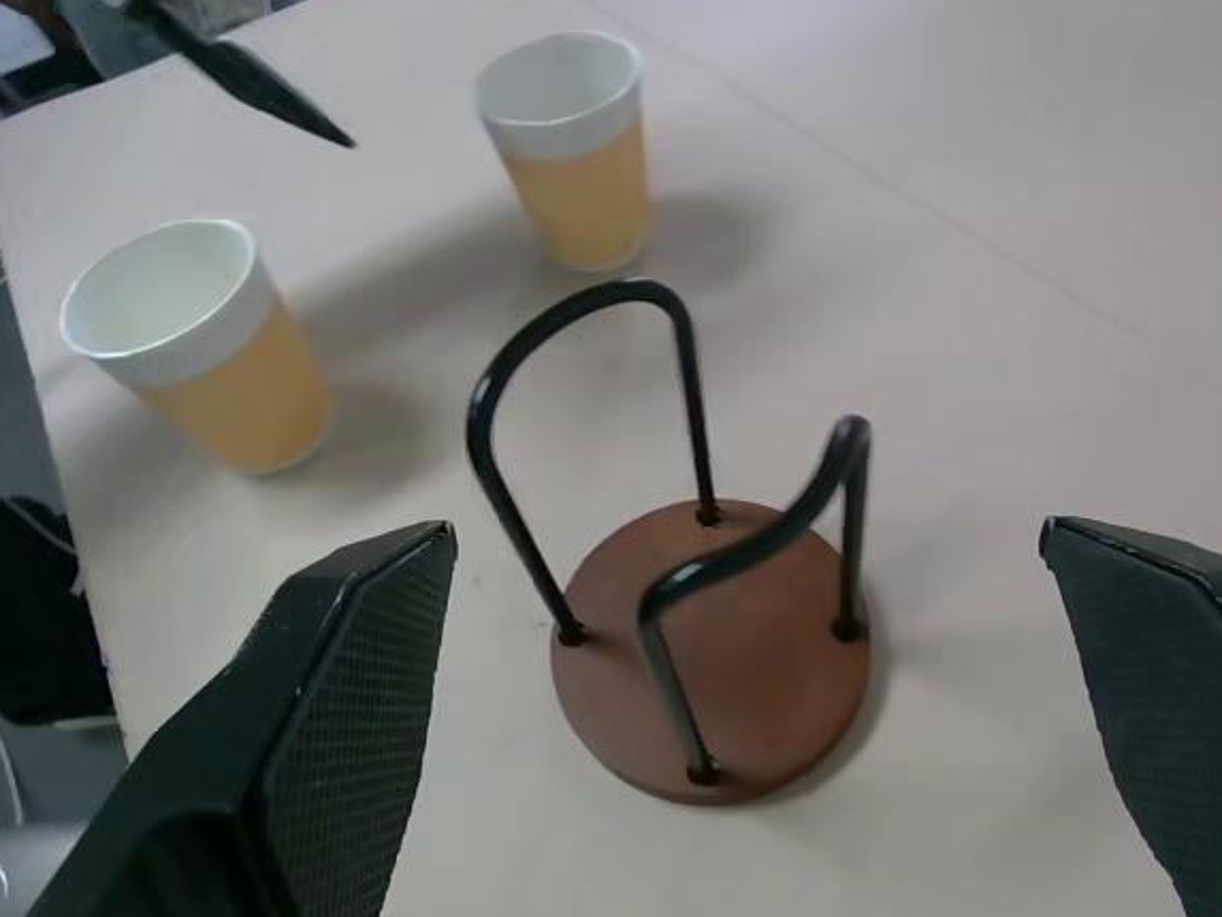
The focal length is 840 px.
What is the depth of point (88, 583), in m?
0.328
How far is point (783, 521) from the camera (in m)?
0.161
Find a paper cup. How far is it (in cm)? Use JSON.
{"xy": [222, 320], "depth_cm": 28.8}
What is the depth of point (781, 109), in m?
0.454
